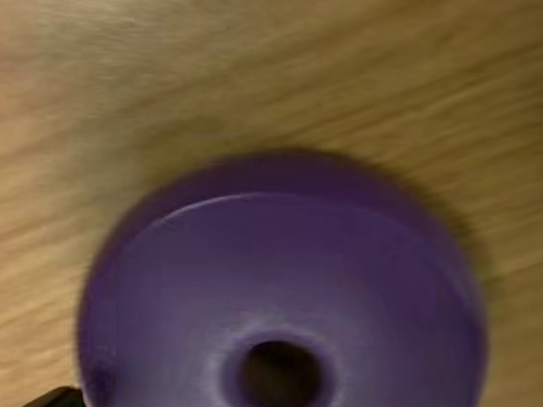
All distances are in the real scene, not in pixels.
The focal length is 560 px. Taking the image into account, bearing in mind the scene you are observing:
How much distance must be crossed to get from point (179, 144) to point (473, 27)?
2.24 inches

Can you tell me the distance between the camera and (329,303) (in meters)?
0.093

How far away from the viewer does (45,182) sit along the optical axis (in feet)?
0.373

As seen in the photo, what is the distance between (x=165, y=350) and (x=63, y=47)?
0.184 feet

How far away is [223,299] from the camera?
9.6cm

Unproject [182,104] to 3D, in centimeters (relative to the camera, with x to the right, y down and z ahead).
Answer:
(-1.6, -1.8, 10.5)

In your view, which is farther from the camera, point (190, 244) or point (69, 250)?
point (69, 250)

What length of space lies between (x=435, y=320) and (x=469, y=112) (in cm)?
3.8

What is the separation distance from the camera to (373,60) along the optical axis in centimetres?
9.8

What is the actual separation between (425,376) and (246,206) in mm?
44

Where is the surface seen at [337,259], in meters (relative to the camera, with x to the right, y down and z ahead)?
(0.011, 0.009, 0.091)

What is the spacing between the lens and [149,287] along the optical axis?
9.7 cm

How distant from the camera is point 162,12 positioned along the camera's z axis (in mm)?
100

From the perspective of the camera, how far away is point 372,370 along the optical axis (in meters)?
0.097

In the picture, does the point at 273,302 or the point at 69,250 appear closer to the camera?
the point at 273,302

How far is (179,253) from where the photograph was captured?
0.308 ft

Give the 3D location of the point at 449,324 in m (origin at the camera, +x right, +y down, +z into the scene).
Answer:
(0.031, 0.021, 0.093)

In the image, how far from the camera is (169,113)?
0.106 meters

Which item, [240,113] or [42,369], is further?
[42,369]

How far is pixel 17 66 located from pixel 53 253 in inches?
1.44

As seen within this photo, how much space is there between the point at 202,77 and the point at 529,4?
5.8cm
